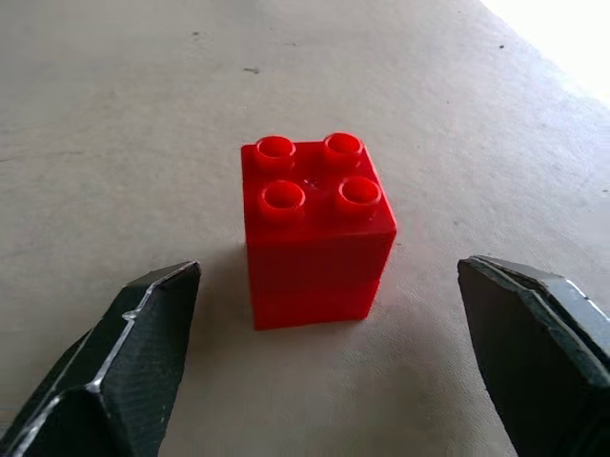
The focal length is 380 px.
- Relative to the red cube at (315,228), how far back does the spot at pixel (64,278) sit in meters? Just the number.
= 0.030
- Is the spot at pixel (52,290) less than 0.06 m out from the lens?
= Nope.
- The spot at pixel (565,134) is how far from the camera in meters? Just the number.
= 0.167
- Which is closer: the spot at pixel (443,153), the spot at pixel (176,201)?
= spot at pixel (176,201)
